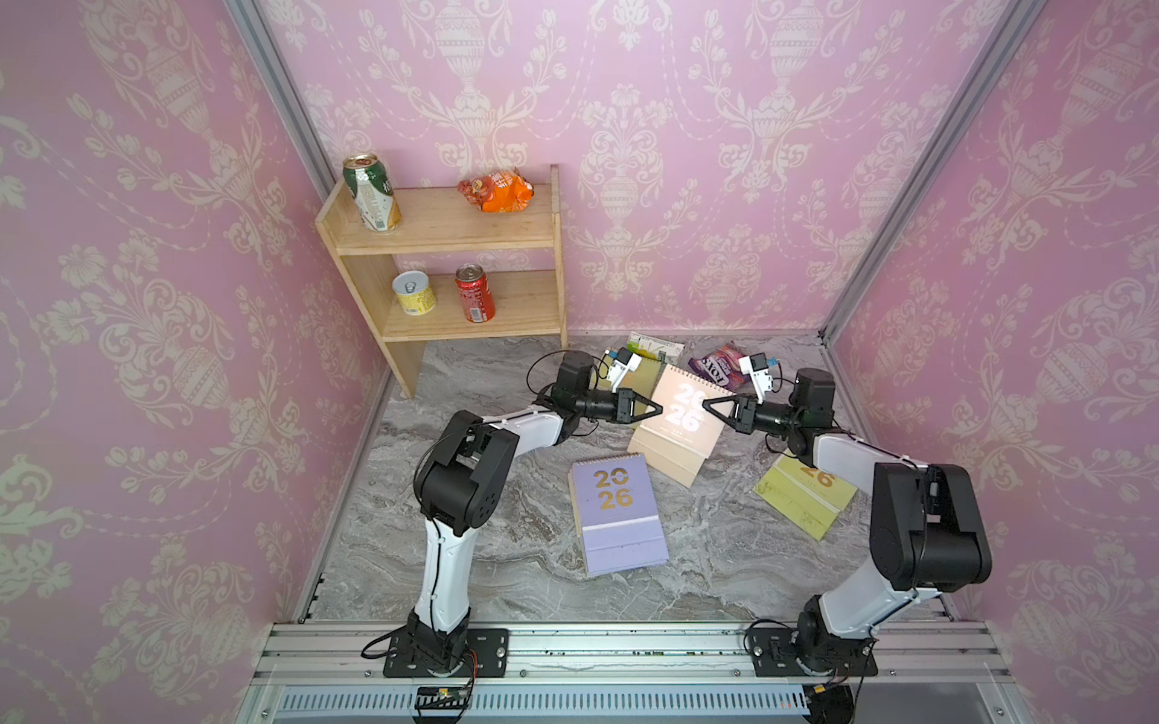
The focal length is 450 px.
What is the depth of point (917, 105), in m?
0.815
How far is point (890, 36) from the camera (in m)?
0.736
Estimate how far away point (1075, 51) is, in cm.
63.6
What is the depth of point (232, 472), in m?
0.698
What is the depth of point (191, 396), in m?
0.631
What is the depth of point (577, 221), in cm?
99.7
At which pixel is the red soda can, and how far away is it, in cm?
(476, 291), 88.3 cm
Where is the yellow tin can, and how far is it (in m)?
(413, 289), 0.938 m
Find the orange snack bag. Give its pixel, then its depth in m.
(509, 191), 0.779 m
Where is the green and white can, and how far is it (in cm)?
(366, 178), 71.1 cm
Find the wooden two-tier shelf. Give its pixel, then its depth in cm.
(432, 221), 82.1 cm
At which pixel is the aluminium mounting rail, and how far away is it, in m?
(607, 674), 0.741 m
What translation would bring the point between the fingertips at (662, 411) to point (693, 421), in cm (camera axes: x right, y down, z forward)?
6.1, 2.0, -0.3
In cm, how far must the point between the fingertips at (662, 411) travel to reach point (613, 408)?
10.8
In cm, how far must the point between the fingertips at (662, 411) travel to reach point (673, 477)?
14.6
